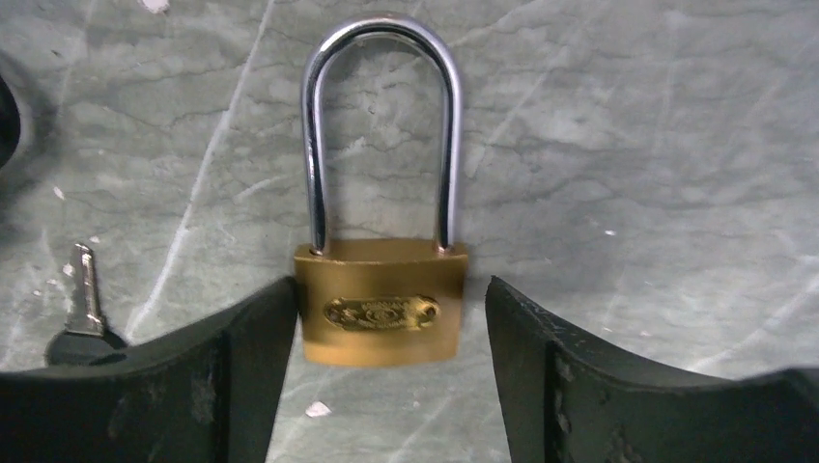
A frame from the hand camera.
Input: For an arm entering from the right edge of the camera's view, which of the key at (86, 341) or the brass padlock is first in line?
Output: The brass padlock.
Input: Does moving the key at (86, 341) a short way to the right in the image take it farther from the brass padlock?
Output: No.
